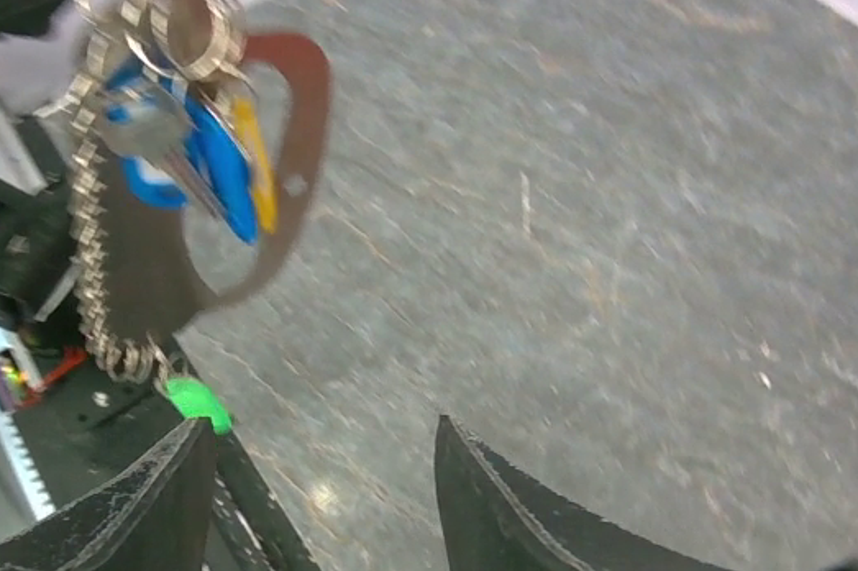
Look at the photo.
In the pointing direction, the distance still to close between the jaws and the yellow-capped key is 9.7 cm.
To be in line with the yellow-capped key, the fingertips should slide 2.2 cm left.
